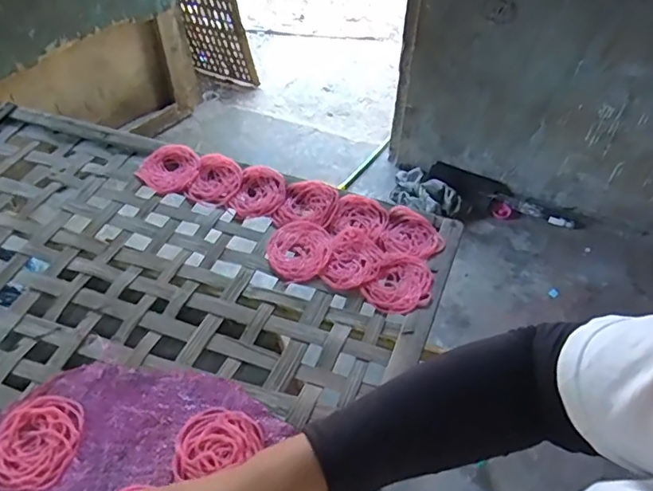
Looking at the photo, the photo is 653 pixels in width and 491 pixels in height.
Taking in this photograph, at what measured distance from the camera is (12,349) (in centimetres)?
50.3

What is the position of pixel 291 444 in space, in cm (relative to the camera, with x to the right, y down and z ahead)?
(-2.2, 12.5, 33.3)

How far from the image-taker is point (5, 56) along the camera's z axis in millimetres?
1461

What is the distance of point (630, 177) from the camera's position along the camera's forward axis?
1.60 meters

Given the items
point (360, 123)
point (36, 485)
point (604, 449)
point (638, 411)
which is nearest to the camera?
point (638, 411)

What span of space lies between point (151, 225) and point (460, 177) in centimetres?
139.8

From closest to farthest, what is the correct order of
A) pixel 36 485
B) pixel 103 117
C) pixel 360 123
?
pixel 36 485, pixel 103 117, pixel 360 123

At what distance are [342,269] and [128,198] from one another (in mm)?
272

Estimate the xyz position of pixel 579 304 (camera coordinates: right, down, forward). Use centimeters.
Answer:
(75.5, 17.7, 157.8)

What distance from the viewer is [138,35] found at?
5.755 ft

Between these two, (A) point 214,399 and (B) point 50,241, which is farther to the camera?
(B) point 50,241

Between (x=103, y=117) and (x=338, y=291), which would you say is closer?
(x=338, y=291)

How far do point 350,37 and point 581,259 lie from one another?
162.3cm

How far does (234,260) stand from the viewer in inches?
22.61

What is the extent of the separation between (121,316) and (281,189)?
0.23 meters

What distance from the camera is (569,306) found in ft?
5.18

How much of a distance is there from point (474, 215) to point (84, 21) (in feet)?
4.44

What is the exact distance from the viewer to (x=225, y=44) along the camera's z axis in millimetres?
2094

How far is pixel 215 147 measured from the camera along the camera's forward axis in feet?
6.49

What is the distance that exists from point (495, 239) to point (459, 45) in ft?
1.98

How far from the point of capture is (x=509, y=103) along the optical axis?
66.27 inches

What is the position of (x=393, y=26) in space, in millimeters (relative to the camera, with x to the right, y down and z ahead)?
(340, -1104, 2669)

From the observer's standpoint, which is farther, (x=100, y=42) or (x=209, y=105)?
(x=209, y=105)
